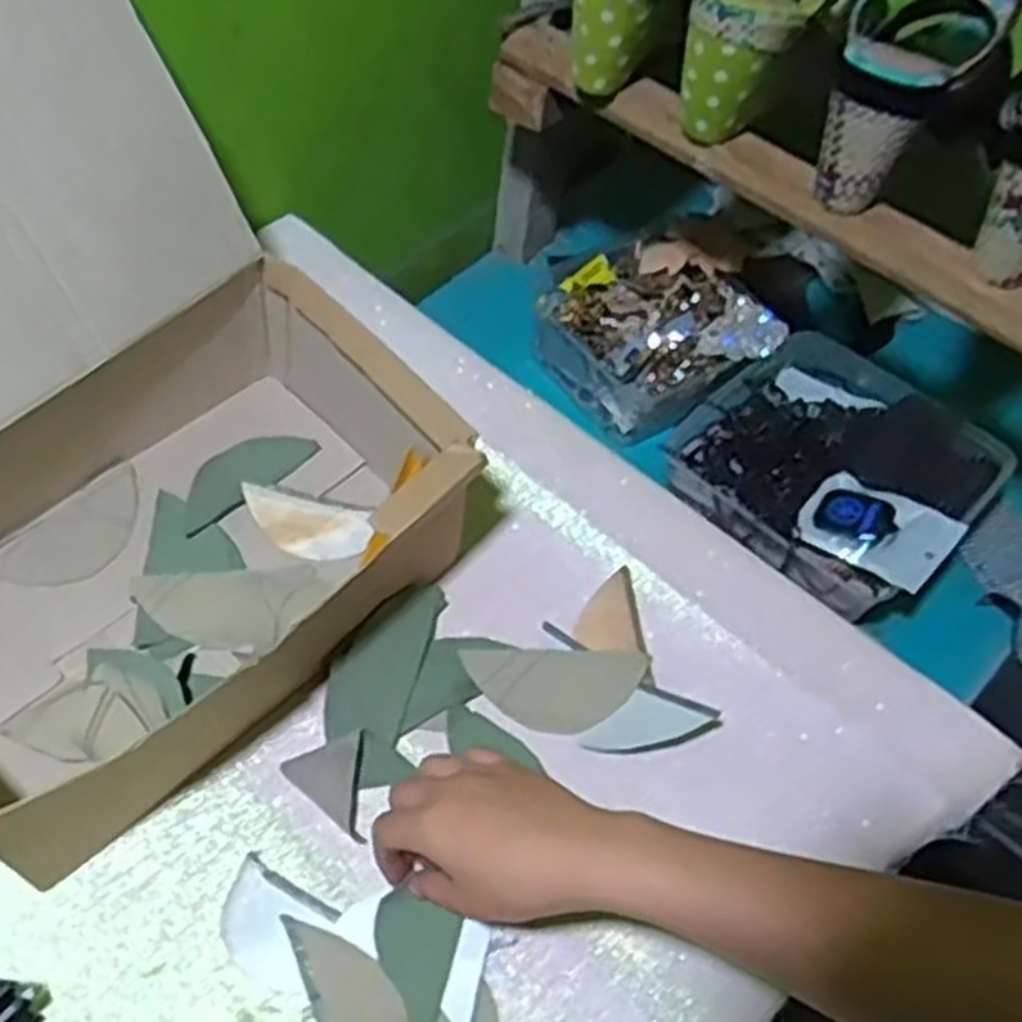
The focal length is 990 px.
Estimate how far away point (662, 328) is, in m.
0.799
